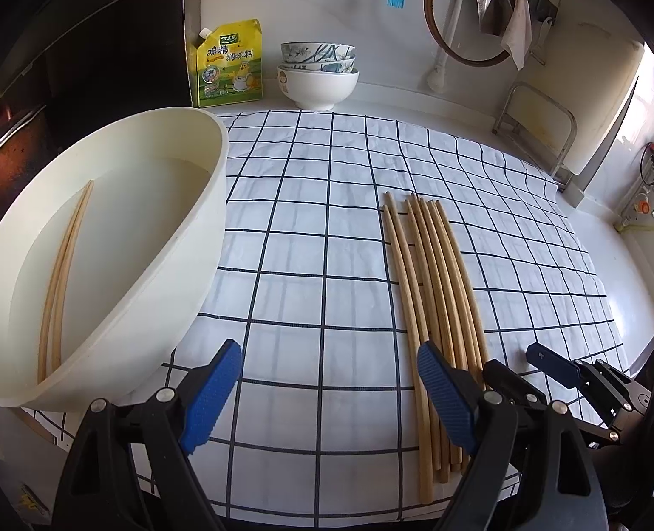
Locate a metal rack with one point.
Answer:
(574, 129)

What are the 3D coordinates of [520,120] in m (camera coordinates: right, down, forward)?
(0.433, -0.332, 0.396)

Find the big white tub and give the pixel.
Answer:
(151, 261)

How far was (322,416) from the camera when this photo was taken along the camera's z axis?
5.07 inches

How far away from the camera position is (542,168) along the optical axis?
14.34 inches

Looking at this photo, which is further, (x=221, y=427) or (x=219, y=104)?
(x=219, y=104)

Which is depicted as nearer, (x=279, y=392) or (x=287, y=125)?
(x=279, y=392)

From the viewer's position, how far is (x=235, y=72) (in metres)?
0.364

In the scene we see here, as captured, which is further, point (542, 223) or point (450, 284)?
point (542, 223)

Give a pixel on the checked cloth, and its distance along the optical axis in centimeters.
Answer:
[312, 252], 19.9 centimeters

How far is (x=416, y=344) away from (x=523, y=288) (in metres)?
0.142

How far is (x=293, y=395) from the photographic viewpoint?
135 millimetres

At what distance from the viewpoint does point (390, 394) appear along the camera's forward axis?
0.139 metres

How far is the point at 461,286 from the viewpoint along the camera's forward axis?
187mm

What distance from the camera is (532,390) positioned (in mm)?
100

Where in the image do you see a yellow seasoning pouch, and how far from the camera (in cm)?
(226,60), 34.6 cm

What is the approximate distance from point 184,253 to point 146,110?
1.538ft

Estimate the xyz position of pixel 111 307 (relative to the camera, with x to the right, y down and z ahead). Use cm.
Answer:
(-14.2, 2.6, 12.6)

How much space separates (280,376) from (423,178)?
0.866ft

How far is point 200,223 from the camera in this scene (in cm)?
10.9

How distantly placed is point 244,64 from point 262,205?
0.355m
